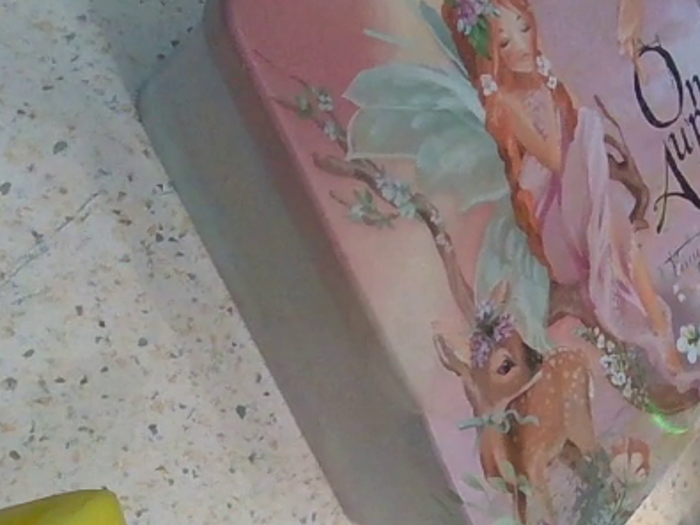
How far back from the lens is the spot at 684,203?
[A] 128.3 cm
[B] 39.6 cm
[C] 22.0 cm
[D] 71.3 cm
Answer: [C] 22.0 cm
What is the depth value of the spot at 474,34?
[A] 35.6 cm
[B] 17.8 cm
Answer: [B] 17.8 cm
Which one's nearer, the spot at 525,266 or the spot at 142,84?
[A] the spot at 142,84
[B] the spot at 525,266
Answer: [B] the spot at 525,266
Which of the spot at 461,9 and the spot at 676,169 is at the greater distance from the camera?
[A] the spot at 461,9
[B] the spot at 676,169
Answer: [B] the spot at 676,169
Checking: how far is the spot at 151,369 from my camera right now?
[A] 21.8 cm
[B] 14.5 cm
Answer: [A] 21.8 cm
